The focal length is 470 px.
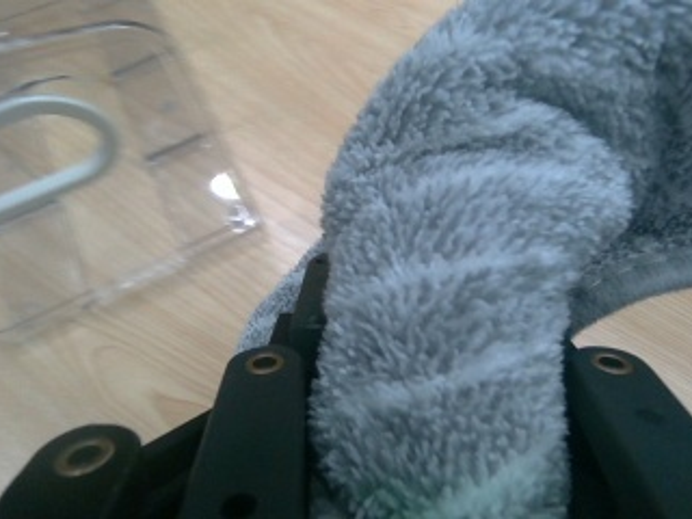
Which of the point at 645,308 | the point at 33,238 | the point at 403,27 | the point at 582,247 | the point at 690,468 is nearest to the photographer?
the point at 690,468

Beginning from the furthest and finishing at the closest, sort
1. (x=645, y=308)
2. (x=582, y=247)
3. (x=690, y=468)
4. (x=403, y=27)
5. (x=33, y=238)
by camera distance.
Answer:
(x=403, y=27) > (x=33, y=238) > (x=645, y=308) > (x=582, y=247) > (x=690, y=468)

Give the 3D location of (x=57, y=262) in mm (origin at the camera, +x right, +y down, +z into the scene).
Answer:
(-161, 2, 269)

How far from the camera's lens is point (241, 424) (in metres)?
0.06

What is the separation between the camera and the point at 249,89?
0.31 meters

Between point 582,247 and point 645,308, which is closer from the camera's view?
point 582,247

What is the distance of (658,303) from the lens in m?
0.24

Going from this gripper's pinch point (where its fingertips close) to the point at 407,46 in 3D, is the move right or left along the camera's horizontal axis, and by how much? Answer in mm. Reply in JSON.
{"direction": "right", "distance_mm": 29}

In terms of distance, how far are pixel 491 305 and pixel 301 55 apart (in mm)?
298

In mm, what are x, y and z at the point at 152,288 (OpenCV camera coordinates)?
(-105, 16, 259)

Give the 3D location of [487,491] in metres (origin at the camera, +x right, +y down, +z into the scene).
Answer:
(0.019, 0.031, 0.061)

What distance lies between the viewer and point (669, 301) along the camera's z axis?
23.8 cm

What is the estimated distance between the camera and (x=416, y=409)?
0.07m

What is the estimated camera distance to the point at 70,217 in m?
0.28

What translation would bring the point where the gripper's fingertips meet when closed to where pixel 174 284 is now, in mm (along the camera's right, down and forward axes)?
(-107, 7, 148)

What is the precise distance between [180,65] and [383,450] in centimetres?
32.6

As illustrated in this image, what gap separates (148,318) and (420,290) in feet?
0.71

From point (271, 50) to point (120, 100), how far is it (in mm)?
105

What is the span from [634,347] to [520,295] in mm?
206

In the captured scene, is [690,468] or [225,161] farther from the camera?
[225,161]

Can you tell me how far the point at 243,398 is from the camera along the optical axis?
2.59 inches

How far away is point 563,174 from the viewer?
0.232ft

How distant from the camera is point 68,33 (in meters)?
0.34

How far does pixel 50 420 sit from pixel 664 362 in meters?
0.30

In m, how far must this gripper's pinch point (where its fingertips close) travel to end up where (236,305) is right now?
0.16

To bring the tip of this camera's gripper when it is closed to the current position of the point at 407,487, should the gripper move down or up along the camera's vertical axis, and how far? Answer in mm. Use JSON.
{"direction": "down", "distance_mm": 24}

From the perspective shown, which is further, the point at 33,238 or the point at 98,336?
the point at 33,238
